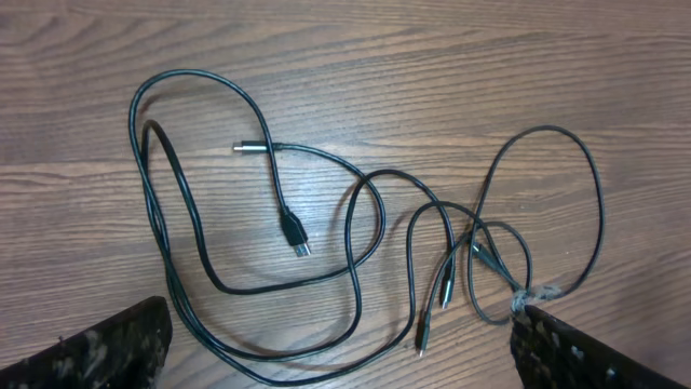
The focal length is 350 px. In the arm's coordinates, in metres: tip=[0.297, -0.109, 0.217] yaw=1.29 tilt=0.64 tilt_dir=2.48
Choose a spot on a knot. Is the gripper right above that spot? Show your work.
Knot: at (547, 292)
Spot straight below the gripper: (277, 264)
Error right in the picture ≈ 0.292 m
Error up in the picture ≈ -0.033 m
Picture right, in the arm's axes = (cos(yaw), sin(yaw)) = (cos(1.29), sin(1.29)) = (0.277, 0.961)
Picture up, in the arm's axes = (-sin(yaw), cos(yaw)) = (-0.961, 0.277)
Move = error right × picture right + error up × picture up = 0.292 × (0.277, 0.961) + (-0.033) × (-0.961, 0.277) = (0.113, 0.271) m
Target = tip + move = (0.297, -0.109) + (0.113, 0.271) = (0.410, 0.162) m
Length of the move = √(0.113² + 0.271²) = 0.294 m
Lined up (within 0.02 m)? 0.294 ≥ 0.02, so no
